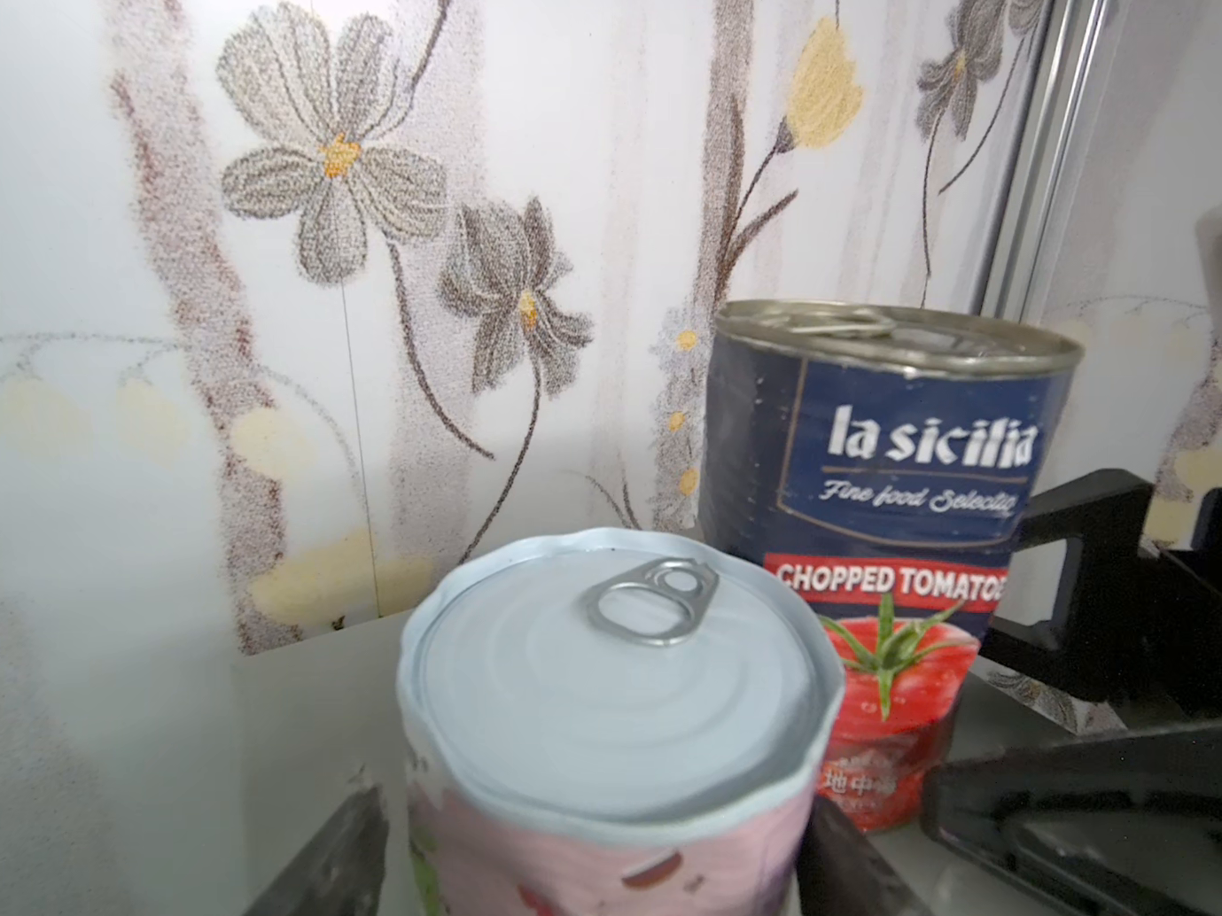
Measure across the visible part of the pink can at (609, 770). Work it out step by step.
True size ~ 5.6 cm
Edge pixels: (407, 770), (819, 770)
Apparent size = 819 - 407 = 412 px
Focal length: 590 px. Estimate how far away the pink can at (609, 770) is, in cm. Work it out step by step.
Distance from the camera = focal length * true size / apparent size = 590 * 5.6 / 412 = 8.0 cm
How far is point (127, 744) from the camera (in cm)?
27.2
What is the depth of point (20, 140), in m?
0.201
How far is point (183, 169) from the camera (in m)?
0.228
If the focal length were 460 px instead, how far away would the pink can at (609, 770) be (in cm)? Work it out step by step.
Distance from the camera = focal length * true size / apparent size = 460 * 5.6 / 412 = 6.3 cm
